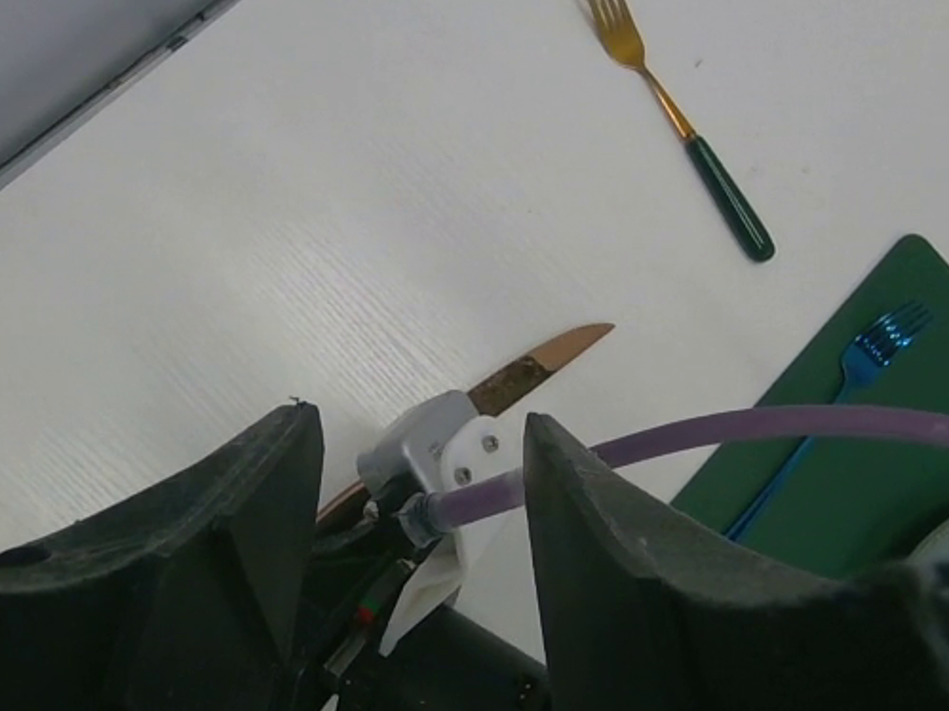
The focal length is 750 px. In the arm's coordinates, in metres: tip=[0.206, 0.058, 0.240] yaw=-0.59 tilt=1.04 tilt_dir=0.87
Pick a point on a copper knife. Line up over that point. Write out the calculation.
Copper knife: pixel (520, 377)
Spot straight below the gripper: (351, 436)
Gap right in the picture ≈ 0.088 m
Gap up in the picture ≈ 0.032 m
Picture right, in the arm's axes = (cos(yaw), sin(yaw)) = (cos(-0.59), sin(-0.59)) = (0.831, -0.556)
Picture up, in the arm's axes = (-sin(yaw), cos(yaw)) = (0.556, 0.831)
Move = gap right * picture right + gap up * picture up = 0.088 * (0.831, -0.556) + 0.032 * (0.556, 0.831) = (0.091, -0.022) m
Goal = tip + move = (0.206, 0.058) + (0.091, -0.022) = (0.297, 0.036) m
Distance to move = sqrt(0.091^2 + (-0.022)^2) = 0.094 m
Already lined up (within 0.02 m)? 0.094 >= 0.02, so no
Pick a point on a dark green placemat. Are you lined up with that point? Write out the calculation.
Dark green placemat: pixel (862, 500)
Spot straight below the gripper: (351, 436)
Gap right in the picture ≈ 0.292 m
Gap up in the picture ≈ -0.035 m
Picture right, in the arm's axes = (cos(yaw), sin(yaw)) = (cos(-0.59), sin(-0.59)) = (0.831, -0.556)
Picture up, in the arm's axes = (-sin(yaw), cos(yaw)) = (0.556, 0.831)
Move = gap right * picture right + gap up * picture up = 0.292 * (0.831, -0.556) + (-0.035) * (0.556, 0.831) = (0.223, -0.191) m
Goal = tip + move = (0.206, 0.058) + (0.223, -0.191) = (0.429, -0.133) m
Distance to move = sqrt(0.223^2 + (-0.191)^2) = 0.294 m
Lined up (within 0.02 m)? 0.294 >= 0.02, so no
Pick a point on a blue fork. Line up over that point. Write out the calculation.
Blue fork: pixel (866, 358)
Spot straight below the gripper: (351, 436)
Gap right in the picture ≈ 0.296 m
Gap up in the picture ≈ 0.047 m
Picture right, in the arm's axes = (cos(yaw), sin(yaw)) = (cos(-0.59), sin(-0.59)) = (0.831, -0.556)
Picture up, in the arm's axes = (-sin(yaw), cos(yaw)) = (0.556, 0.831)
Move = gap right * picture right + gap up * picture up = 0.296 * (0.831, -0.556) + 0.047 * (0.556, 0.831) = (0.272, -0.126) m
Goal = tip + move = (0.206, 0.058) + (0.272, -0.126) = (0.478, -0.068) m
Distance to move = sqrt(0.272^2 + (-0.126)^2) = 0.300 m
Already lined up (within 0.02 m)? 0.300 >= 0.02, so no
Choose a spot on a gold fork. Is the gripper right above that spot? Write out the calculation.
Gold fork: pixel (613, 19)
Spot straight below the gripper: (351, 436)
Gap right in the picture ≈ 0.144 m
Gap up in the picture ≈ 0.238 m
Picture right, in the arm's axes = (cos(yaw), sin(yaw)) = (cos(-0.59), sin(-0.59)) = (0.831, -0.556)
Picture up, in the arm's axes = (-sin(yaw), cos(yaw)) = (0.556, 0.831)
Move = gap right * picture right + gap up * picture up = 0.144 * (0.831, -0.556) + 0.238 * (0.556, 0.831) = (0.252, 0.118) m
Goal = tip + move = (0.206, 0.058) + (0.252, 0.118) = (0.458, 0.176) m
Distance to move = sqrt(0.252^2 + 0.118^2) = 0.278 m
Lined up (within 0.02 m)? 0.278 >= 0.02, so no
